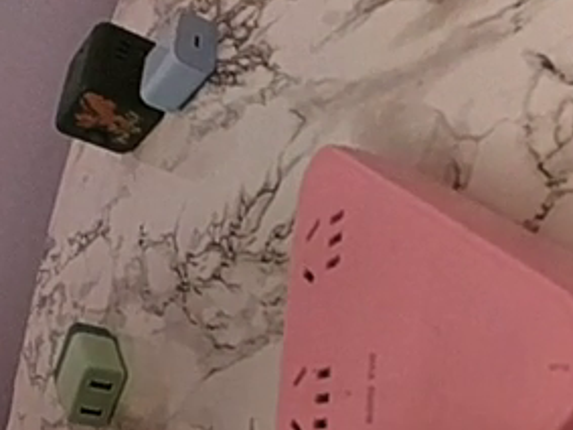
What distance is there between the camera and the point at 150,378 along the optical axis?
0.338 meters

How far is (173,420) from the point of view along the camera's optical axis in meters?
0.306

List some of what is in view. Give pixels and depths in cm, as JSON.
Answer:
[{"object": "pink block", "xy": [430, 414], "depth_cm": 12.7}, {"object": "cube", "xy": [92, 378], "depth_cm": 35.8}]

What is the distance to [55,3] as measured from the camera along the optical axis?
730 mm

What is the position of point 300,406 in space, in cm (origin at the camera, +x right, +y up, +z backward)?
(0.3, -5.0, -17.9)

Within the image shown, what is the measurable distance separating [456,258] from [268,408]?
136mm

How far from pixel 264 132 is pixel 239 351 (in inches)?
3.90

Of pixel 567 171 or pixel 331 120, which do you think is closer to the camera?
pixel 567 171

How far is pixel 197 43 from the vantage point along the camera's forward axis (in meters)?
0.390

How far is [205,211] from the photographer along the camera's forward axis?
339 millimetres

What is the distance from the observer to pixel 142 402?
340mm

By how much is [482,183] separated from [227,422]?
0.464 ft

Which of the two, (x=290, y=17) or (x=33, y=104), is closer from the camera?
(x=290, y=17)

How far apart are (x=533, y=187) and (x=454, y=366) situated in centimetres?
7.3

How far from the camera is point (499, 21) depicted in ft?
0.685

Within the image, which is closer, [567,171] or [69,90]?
[567,171]

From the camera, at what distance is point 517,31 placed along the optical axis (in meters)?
0.200

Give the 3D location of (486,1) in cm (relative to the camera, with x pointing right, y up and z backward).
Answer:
(6.4, 7.1, -21.6)
